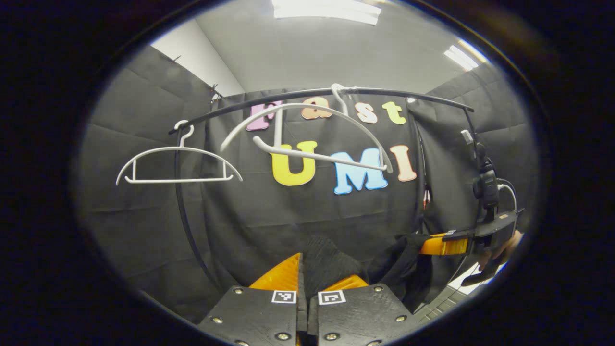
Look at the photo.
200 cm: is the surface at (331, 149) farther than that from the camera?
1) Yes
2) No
2) No
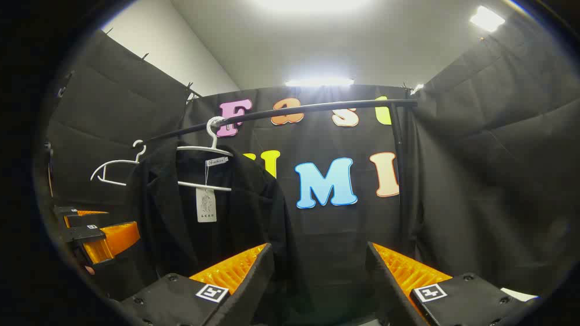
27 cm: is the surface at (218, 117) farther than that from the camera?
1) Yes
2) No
1) Yes
